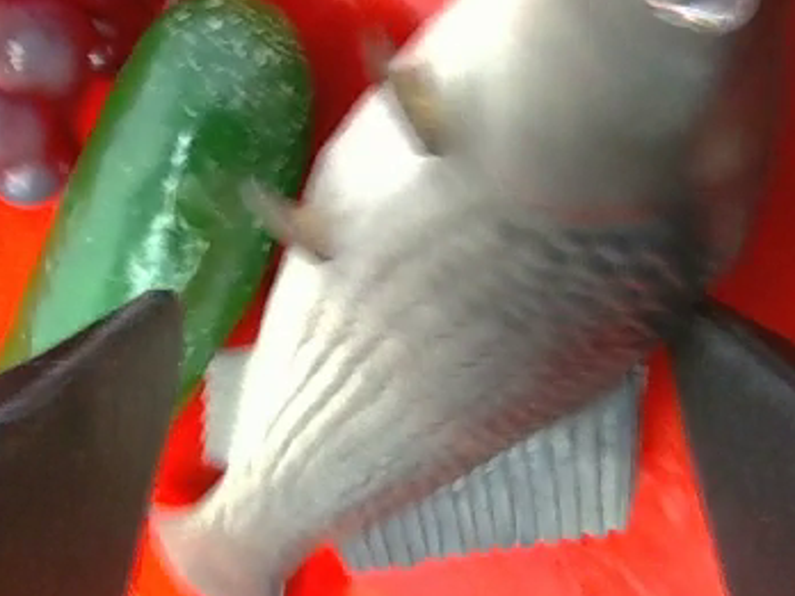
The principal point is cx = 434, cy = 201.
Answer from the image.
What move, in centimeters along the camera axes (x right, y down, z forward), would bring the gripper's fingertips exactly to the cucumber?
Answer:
(-3.7, -3.6, 0.4)
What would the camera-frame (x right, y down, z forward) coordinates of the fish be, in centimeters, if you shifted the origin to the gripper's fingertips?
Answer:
(1.6, -2.2, -3.4)
